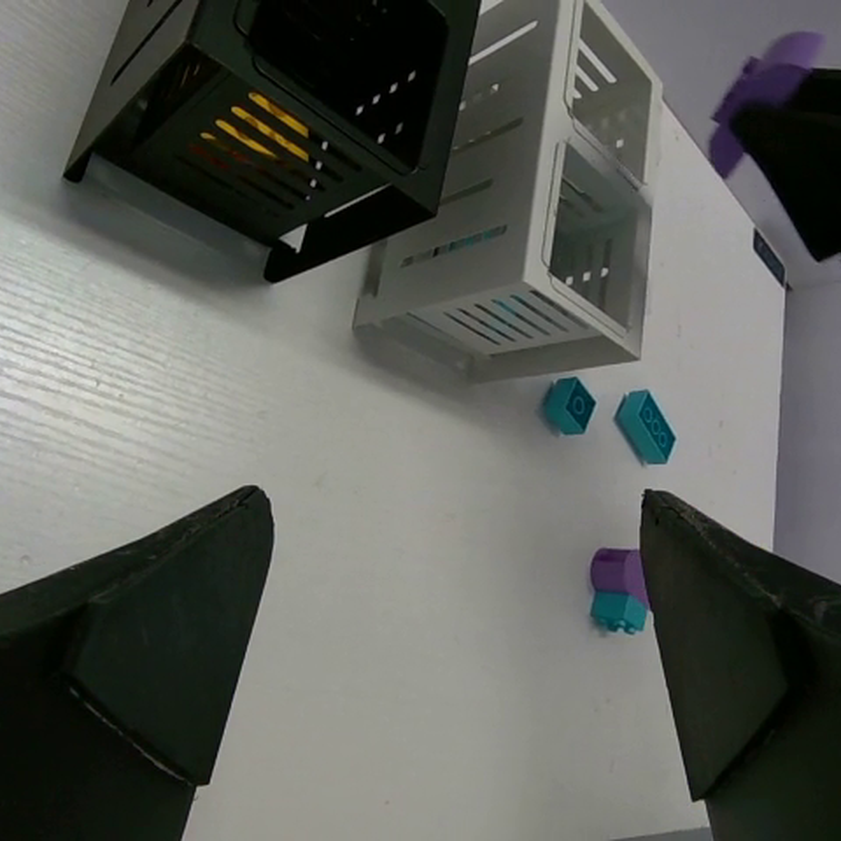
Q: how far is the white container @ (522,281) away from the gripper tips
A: roughly 191 millimeters
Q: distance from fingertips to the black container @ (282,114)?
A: roughly 180 millimeters
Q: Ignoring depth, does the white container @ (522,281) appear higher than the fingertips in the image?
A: yes
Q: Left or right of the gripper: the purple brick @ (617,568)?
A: right
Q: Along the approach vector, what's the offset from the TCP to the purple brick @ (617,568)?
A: roughly 177 millimeters
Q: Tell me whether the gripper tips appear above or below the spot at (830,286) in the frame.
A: below
